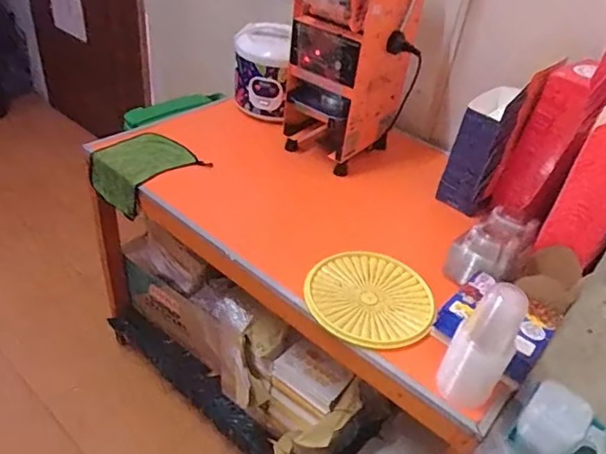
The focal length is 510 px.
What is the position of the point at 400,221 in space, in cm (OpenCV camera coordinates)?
(27.0, -1.4, 141.6)

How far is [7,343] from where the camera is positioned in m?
1.993

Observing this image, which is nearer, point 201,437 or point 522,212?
point 522,212

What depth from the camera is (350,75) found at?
1.251 m

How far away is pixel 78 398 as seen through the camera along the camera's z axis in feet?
5.947

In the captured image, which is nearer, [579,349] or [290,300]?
[579,349]

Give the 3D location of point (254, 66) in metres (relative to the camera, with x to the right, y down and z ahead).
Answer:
(-0.142, -0.472, 1.504)

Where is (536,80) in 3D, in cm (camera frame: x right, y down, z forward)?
(49.3, -31.1, 108.3)

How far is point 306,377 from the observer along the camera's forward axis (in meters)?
1.260

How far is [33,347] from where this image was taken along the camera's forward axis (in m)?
1.975

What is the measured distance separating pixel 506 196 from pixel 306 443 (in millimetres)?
772

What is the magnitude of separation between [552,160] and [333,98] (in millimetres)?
548

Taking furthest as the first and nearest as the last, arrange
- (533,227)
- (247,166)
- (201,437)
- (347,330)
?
(201,437)
(247,166)
(533,227)
(347,330)

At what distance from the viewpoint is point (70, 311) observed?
200.3cm

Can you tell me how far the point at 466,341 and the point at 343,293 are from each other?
0.952 ft

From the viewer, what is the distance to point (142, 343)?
178.1cm

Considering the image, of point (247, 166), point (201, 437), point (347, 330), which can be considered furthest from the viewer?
point (201, 437)

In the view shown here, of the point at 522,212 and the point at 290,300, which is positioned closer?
the point at 290,300

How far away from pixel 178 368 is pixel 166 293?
0.859ft

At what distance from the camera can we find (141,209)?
1291 millimetres

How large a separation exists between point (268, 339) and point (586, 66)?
0.975 metres

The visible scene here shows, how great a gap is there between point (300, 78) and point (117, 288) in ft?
3.476

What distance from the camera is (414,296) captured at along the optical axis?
1051 millimetres
